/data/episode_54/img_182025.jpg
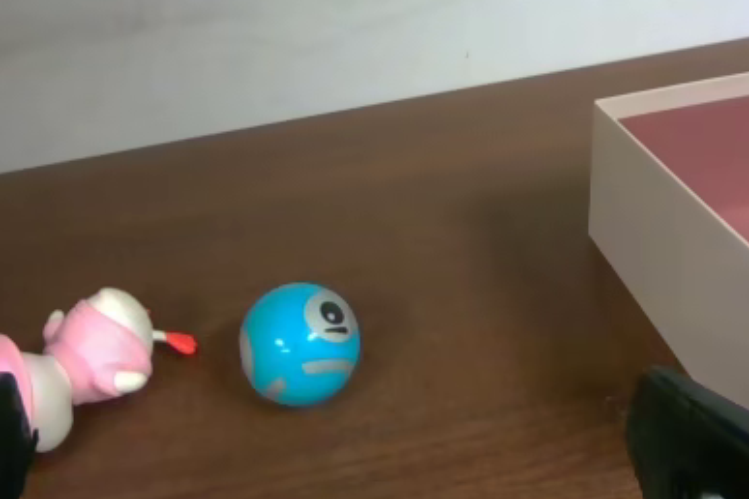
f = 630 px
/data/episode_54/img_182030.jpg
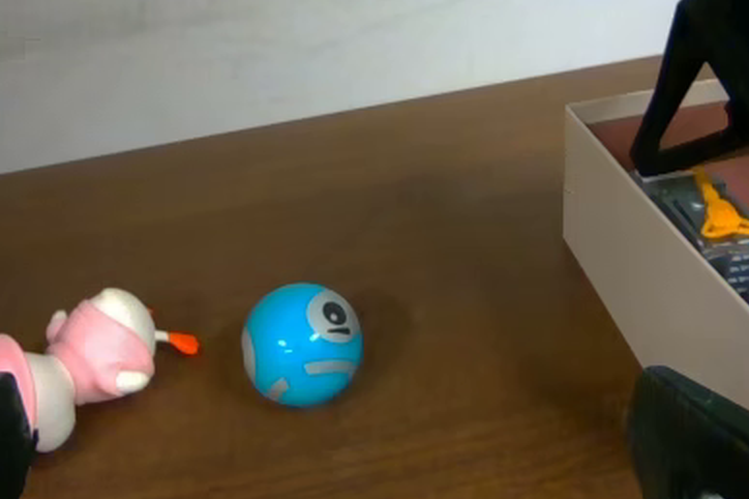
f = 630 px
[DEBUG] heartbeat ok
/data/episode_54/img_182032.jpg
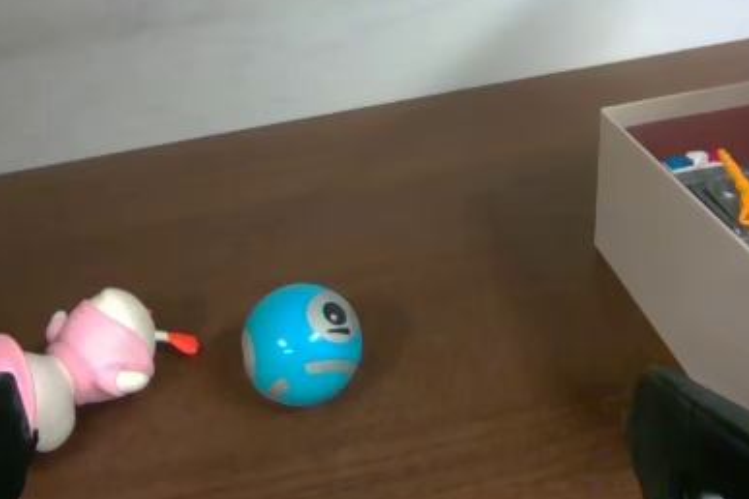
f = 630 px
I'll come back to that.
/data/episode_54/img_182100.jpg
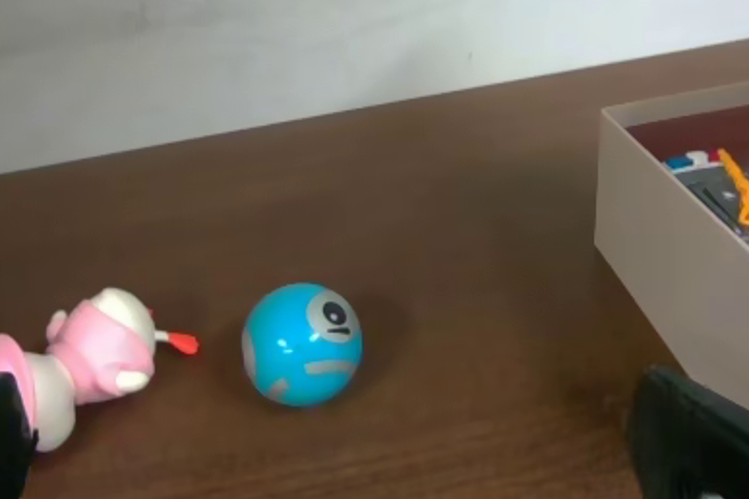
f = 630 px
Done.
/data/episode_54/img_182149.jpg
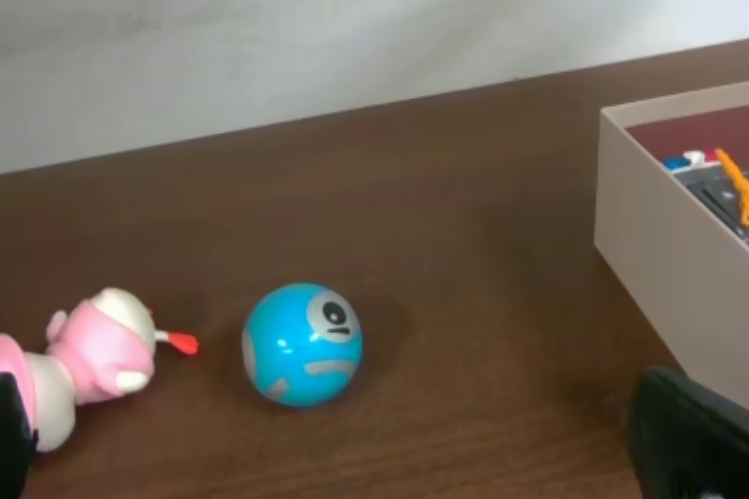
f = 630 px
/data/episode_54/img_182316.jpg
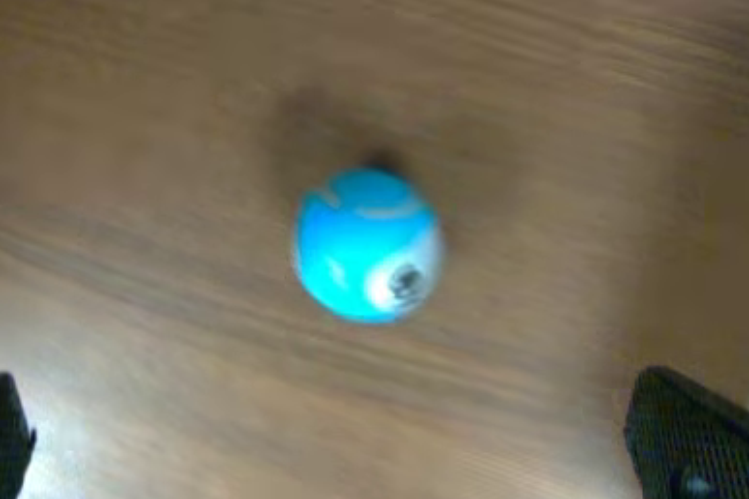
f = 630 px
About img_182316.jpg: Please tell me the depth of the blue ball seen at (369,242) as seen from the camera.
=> Estimated at 235mm.
